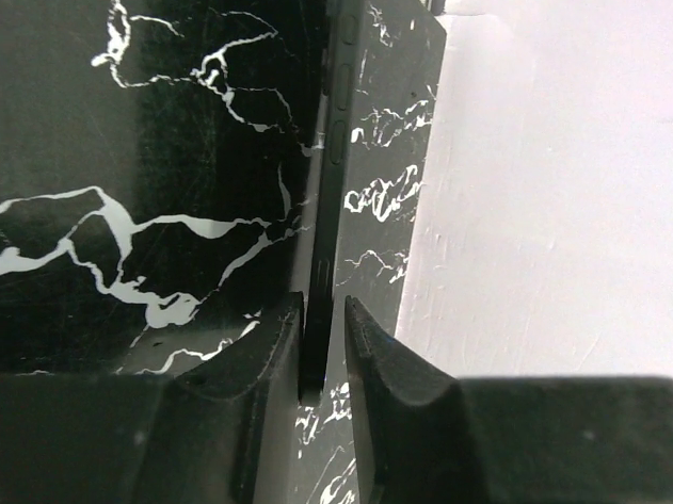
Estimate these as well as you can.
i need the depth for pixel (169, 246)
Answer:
12.2 centimeters.
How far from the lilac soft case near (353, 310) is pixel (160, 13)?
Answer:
Not in view.
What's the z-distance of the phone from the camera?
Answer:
13.1 centimeters.
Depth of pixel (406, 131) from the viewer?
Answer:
27.9 centimeters.
